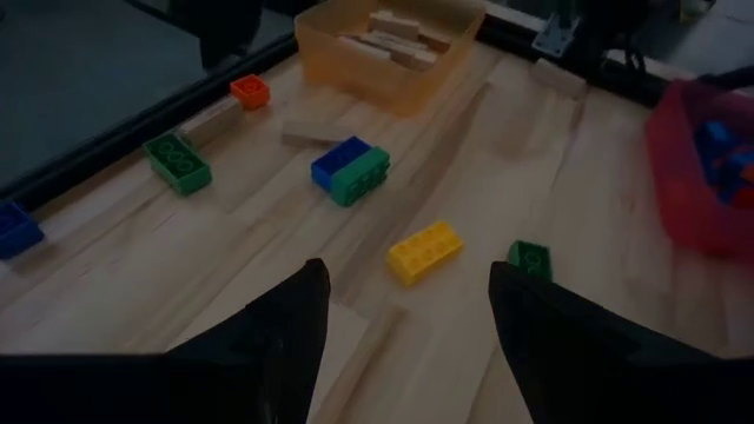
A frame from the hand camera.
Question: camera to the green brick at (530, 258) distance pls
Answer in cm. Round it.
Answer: The camera is separated from the green brick at (530, 258) by 34 cm.

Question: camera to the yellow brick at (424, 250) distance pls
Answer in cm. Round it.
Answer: The camera is separated from the yellow brick at (424, 250) by 33 cm.

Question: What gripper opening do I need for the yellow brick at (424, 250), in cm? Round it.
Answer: The true width of the yellow brick at (424, 250) is 3 cm.

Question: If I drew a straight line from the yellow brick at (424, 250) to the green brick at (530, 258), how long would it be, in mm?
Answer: The actual distance between the yellow brick at (424, 250) and the green brick at (530, 258) is close to 97 mm.

